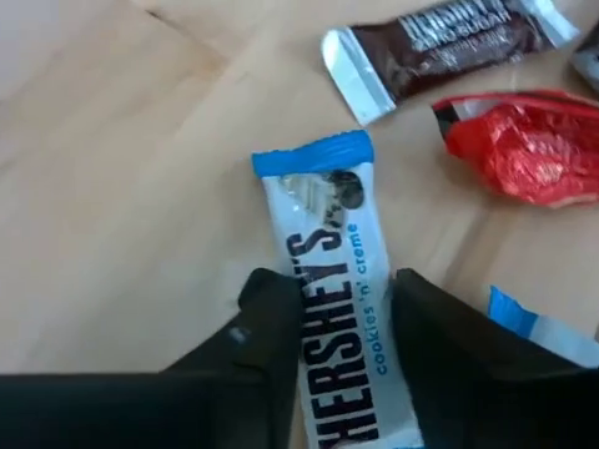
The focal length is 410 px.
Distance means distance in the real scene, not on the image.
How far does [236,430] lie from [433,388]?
0.149 feet

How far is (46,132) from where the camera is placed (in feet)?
0.348

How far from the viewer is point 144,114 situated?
4.26 inches

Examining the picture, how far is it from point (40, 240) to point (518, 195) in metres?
0.114

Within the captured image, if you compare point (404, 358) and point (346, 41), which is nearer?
point (404, 358)

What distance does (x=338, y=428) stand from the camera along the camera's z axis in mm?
87

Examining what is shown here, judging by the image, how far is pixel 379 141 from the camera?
10.8cm

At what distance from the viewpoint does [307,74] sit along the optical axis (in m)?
0.112

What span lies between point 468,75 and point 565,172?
0.040m

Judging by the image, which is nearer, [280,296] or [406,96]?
[280,296]

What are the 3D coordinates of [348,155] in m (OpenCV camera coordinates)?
(0.011, -0.016, 0.093)

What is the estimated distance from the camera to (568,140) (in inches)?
3.50

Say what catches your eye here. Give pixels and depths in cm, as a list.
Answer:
- dark brown candy [443,45]: 10.9 cm
- blue-and-white candy [325,213]: 9.3 cm
- red candy [568,149]: 8.9 cm

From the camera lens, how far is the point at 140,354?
9.3 cm

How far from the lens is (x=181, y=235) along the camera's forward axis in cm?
10.0

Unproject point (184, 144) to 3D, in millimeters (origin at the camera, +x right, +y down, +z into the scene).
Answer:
(-30, -21, 106)
